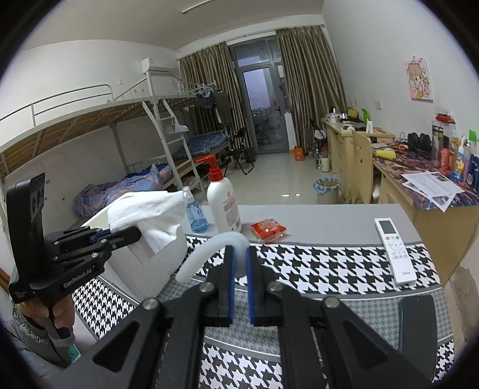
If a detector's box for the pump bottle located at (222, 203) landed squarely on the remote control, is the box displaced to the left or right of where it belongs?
Right

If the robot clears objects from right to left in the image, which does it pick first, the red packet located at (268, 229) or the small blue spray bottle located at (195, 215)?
The red packet

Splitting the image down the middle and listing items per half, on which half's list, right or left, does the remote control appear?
Right

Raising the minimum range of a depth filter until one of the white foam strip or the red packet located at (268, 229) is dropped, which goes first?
The white foam strip

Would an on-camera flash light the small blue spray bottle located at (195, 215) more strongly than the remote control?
No

